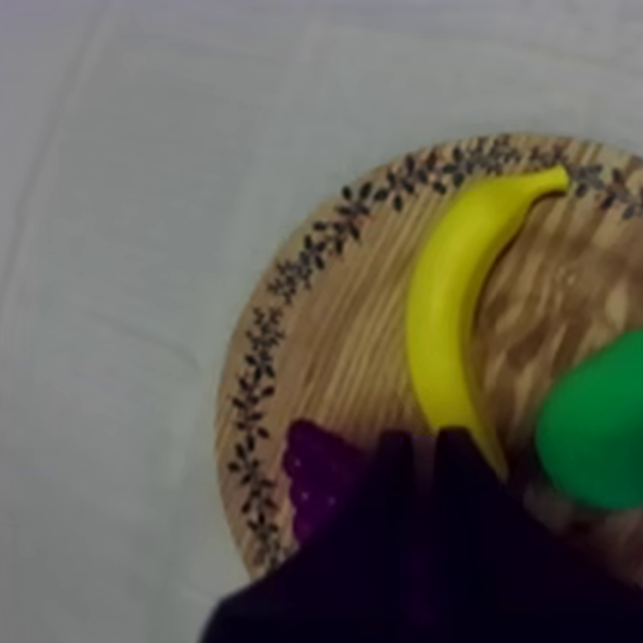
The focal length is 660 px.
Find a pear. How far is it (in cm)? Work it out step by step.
Position in the image: (611, 438)
Opposite edges: (602, 350), (620, 508)
Span in pixels = sqrt((620 - 602)^2 + (508 - 350)^2) = 159 px
Real span ≈ 7.3 cm
Distance from the camera = focal length * real span / span in pixels = 660 * 7.3 / 159 = 30.3 cm
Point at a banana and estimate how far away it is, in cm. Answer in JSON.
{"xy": [476, 231], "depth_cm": 31.7}
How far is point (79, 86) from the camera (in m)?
0.44
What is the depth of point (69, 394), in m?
0.41
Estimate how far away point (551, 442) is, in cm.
28.4
